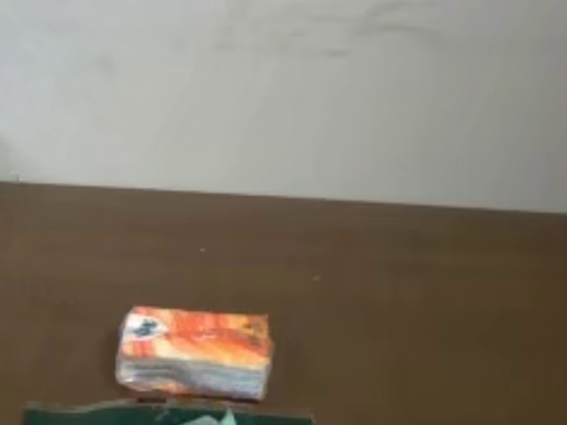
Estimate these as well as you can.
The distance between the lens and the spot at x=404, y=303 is fifty centimetres.
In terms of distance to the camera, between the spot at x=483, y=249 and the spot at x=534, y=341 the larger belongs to the spot at x=483, y=249.
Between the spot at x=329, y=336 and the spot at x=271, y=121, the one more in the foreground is the spot at x=329, y=336.
